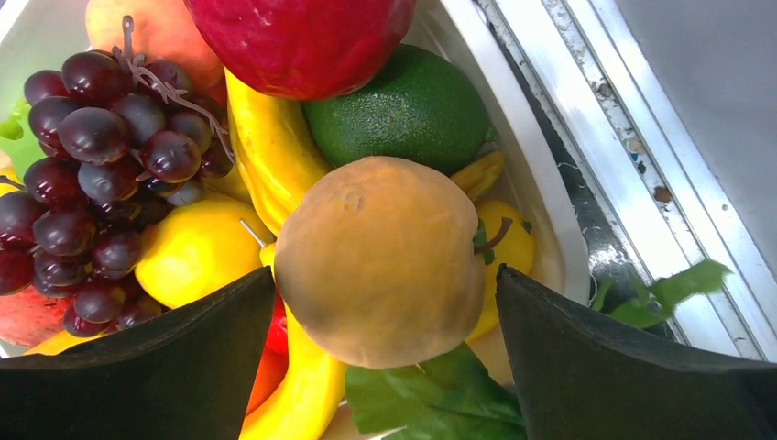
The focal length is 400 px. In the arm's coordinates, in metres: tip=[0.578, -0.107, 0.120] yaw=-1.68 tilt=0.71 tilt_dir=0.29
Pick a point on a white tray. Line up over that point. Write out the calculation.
White tray: at (541, 183)
Spot straight below the gripper: (384, 274)
Offset right in the picture: about 0.054 m
Offset up in the picture: about 0.034 m
Picture right, in the arm's axes = (cos(yaw), sin(yaw)) = (cos(-1.68), sin(-1.68)) = (-0.109, -0.994)
Picture up, in the arm's axes = (-sin(yaw), cos(yaw)) = (0.994, -0.109)
Move = offset right * picture right + offset up * picture up = 0.054 * (-0.109, -0.994) + 0.034 * (0.994, -0.109) = (0.028, -0.057) m
Goal = tip + move = (0.578, -0.107) + (0.028, -0.057) = (0.606, -0.164) m
Length of the move = sqrt(0.028^2 + (-0.057)^2) = 0.064 m
Lined up before moving (within 0.02 m)? 0.064 >= 0.02, so no
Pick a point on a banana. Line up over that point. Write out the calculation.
Banana: at (266, 156)
Spot straight below the gripper: (384, 274)
Offset right in the picture: about -0.061 m
Offset up in the picture: about 0.042 m
Picture right, in the arm's axes = (cos(yaw), sin(yaw)) = (cos(-1.68), sin(-1.68)) = (-0.109, -0.994)
Picture up, in the arm's axes = (-sin(yaw), cos(yaw)) = (0.994, -0.109)
Move = offset right * picture right + offset up * picture up = -0.061 * (-0.109, -0.994) + 0.042 * (0.994, -0.109) = (0.048, 0.056) m
Goal = tip + move = (0.578, -0.107) + (0.048, 0.056) = (0.626, -0.051) m
Length of the move = sqrt(0.048^2 + 0.056^2) = 0.074 m
Lined up before moving (within 0.02 m)? 0.074 >= 0.02, so no
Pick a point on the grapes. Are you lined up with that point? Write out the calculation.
Grapes: at (100, 165)
Spot straight below the gripper: (384, 274)
Offset right in the picture: about -0.104 m
Offset up in the picture: about 0.041 m
Picture right, in the arm's axes = (cos(yaw), sin(yaw)) = (cos(-1.68), sin(-1.68)) = (-0.109, -0.994)
Picture up, in the arm's axes = (-sin(yaw), cos(yaw)) = (0.994, -0.109)
Move = offset right * picture right + offset up * picture up = -0.104 * (-0.109, -0.994) + 0.041 * (0.994, -0.109) = (0.052, 0.099) m
Goal = tip + move = (0.578, -0.107) + (0.052, 0.099) = (0.630, -0.008) m
Length of the move = sqrt(0.052^2 + 0.099^2) = 0.112 m
Lined up (within 0.02 m)? 0.112 >= 0.02, so no
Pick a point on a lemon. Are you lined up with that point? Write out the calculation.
Lemon: at (197, 247)
Spot straight below the gripper: (384, 274)
Offset right in the picture: about -0.101 m
Offset up in the picture: about -0.002 m
Picture right, in the arm's axes = (cos(yaw), sin(yaw)) = (cos(-1.68), sin(-1.68)) = (-0.109, -0.994)
Picture up, in the arm's axes = (-sin(yaw), cos(yaw)) = (0.994, -0.109)
Move = offset right * picture right + offset up * picture up = -0.101 * (-0.109, -0.994) + (-0.002) * (0.994, -0.109) = (0.009, 0.101) m
Goal = tip + move = (0.578, -0.107) + (0.009, 0.101) = (0.587, -0.006) m
Length of the move = sqrt(0.009^2 + 0.101^2) = 0.101 m
Lined up (within 0.02 m)? 0.101 >= 0.02, so no
